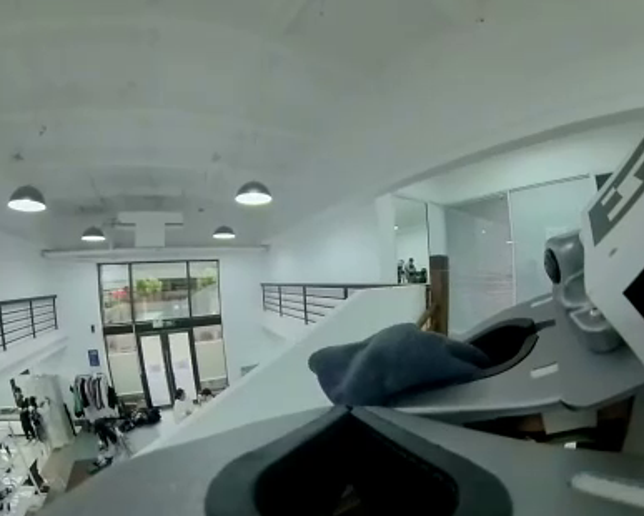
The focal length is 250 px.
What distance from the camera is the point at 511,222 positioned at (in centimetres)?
321.3

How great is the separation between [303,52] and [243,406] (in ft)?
11.33

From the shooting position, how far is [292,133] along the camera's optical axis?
12.619 ft

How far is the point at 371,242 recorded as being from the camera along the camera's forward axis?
11.921ft

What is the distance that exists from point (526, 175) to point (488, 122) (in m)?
1.91

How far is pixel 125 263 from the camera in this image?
5.99 m

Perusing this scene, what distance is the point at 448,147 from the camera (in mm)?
2130

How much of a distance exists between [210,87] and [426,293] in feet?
11.69

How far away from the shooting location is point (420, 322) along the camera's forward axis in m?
2.20

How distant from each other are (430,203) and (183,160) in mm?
4394

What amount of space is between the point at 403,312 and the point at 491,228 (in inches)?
102.99

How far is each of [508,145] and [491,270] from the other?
2443 millimetres

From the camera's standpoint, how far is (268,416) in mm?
1460

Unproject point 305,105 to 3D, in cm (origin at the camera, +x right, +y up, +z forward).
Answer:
(-25.7, 213.6, 329.1)

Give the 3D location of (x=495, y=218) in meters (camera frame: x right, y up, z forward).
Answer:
(2.746, 0.682, 3.496)

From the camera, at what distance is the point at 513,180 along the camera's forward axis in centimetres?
310.9

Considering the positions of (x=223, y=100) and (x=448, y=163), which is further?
(x=223, y=100)

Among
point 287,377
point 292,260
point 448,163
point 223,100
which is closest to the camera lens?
point 287,377

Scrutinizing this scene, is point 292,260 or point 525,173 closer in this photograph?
point 525,173

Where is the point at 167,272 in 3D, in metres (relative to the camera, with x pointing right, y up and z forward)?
(-4.360, -0.329, 6.558)

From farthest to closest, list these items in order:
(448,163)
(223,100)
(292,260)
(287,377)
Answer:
(292,260)
(223,100)
(448,163)
(287,377)

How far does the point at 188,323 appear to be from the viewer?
263.06 inches
